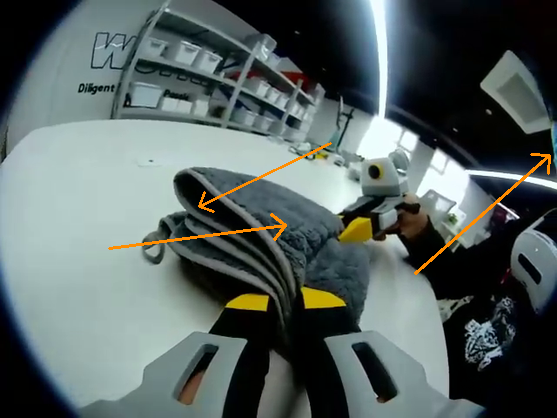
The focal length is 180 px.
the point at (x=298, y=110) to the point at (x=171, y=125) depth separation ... 10.2 feet
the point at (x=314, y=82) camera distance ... 13.9 feet
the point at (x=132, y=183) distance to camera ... 0.7 feet
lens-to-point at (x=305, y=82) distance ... 13.7 feet
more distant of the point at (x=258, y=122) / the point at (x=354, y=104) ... the point at (x=354, y=104)
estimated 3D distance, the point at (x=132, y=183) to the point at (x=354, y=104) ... 20.1 feet
